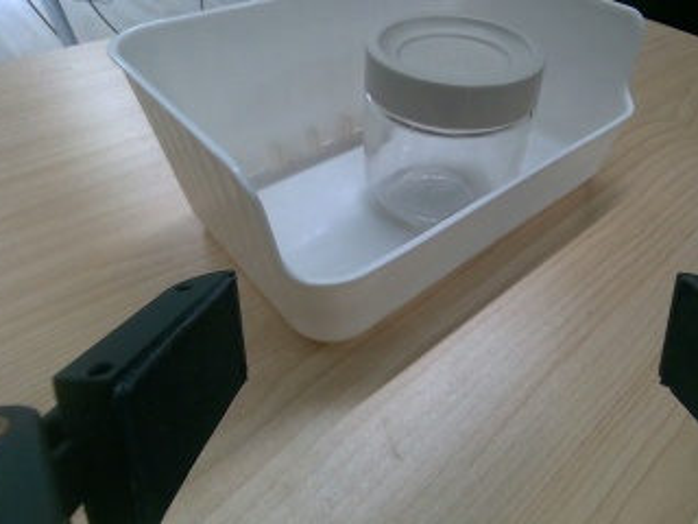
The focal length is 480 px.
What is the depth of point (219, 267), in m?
0.23
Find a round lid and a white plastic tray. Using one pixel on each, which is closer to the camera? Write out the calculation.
Round lid: at (454, 68), depth ~ 20.4 cm
White plastic tray: at (247, 70), depth ~ 24.1 cm
Compare the depths: 20.4 < 24.1
Answer: round lid
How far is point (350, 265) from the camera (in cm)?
23.9
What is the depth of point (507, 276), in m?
0.24
